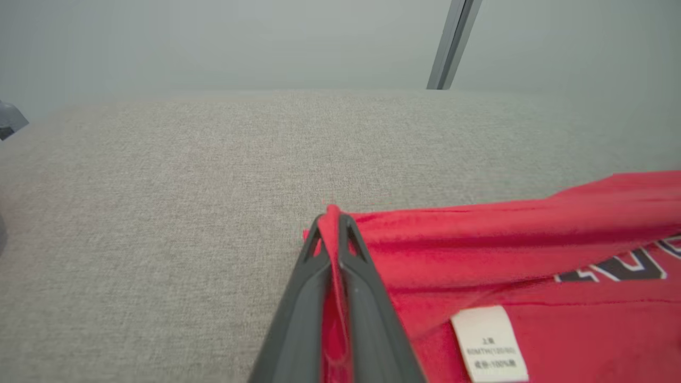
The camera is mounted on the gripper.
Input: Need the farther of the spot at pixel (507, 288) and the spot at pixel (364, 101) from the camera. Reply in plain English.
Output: The spot at pixel (364, 101) is farther.
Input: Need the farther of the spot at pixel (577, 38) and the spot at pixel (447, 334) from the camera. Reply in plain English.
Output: The spot at pixel (577, 38) is farther.
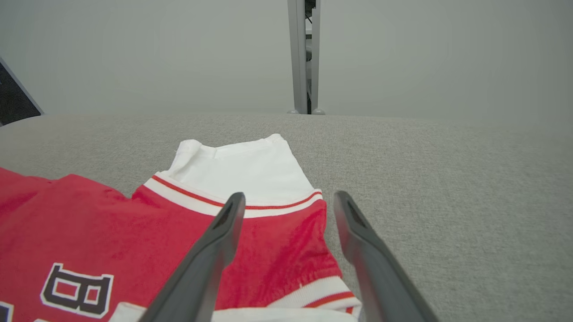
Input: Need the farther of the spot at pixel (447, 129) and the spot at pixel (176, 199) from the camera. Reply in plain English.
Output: The spot at pixel (447, 129) is farther.
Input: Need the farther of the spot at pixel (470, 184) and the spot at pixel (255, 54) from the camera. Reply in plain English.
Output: The spot at pixel (255, 54) is farther.
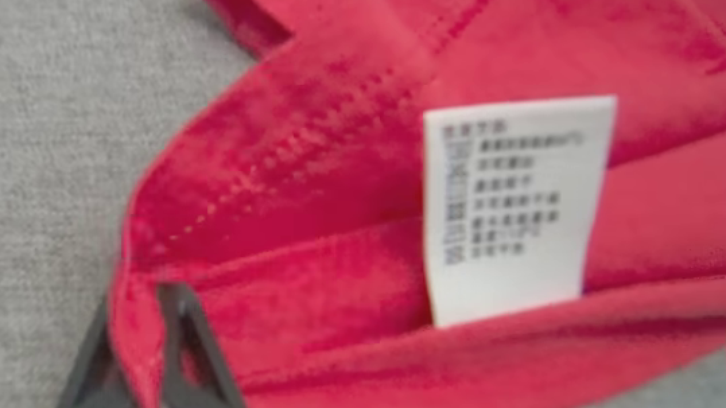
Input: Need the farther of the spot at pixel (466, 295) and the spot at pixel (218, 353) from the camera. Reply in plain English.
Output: The spot at pixel (466, 295) is farther.
